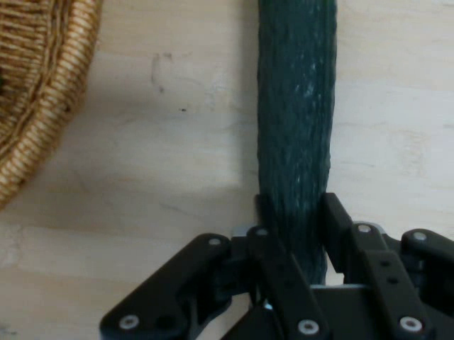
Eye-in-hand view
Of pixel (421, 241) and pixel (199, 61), pixel (421, 241) is higher.
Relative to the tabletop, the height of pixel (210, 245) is 8.7 cm.
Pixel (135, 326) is 12.8 cm above the tabletop.
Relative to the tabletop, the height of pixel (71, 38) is 7.6 cm.
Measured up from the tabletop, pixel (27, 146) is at 7.5 cm.
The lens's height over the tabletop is 23.1 cm.
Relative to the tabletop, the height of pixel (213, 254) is 9.3 cm.
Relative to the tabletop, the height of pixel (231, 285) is 8.3 cm.
